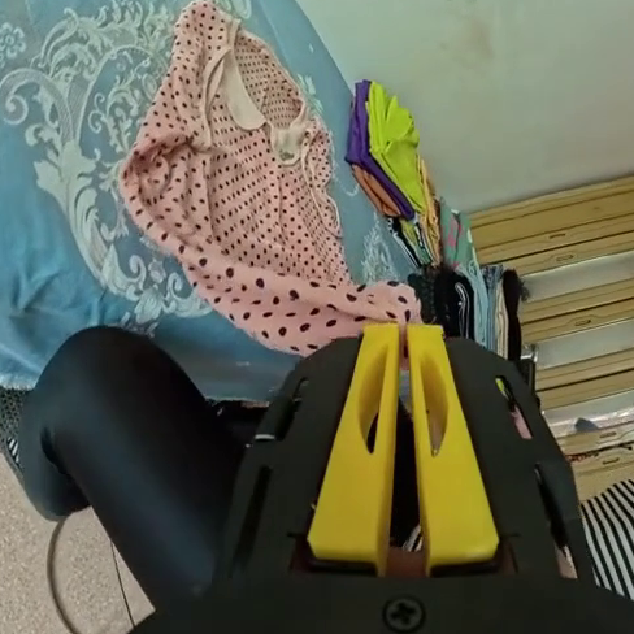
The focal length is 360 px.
From where the picture was taken, the spot at 578,205 is about one hundred seventy-four centimetres away.
Of the spot at 168,69 and the spot at 617,220, the shallower in depth is the spot at 168,69.
From where the picture was taken, the spot at 257,52 is about sixty-four centimetres away.
In the comparison between the spot at 252,240 and the spot at 545,135, the closer to the camera is the spot at 252,240.
The segment joining the spot at 168,69 and the spot at 595,431 has a length of two hundred seventeen centimetres.
From the lens, the spot at 595,431 is about one hundred forty-seven centimetres away.
The spot at 545,135 and the spot at 257,52 are one hundred fifty-one centimetres apart.
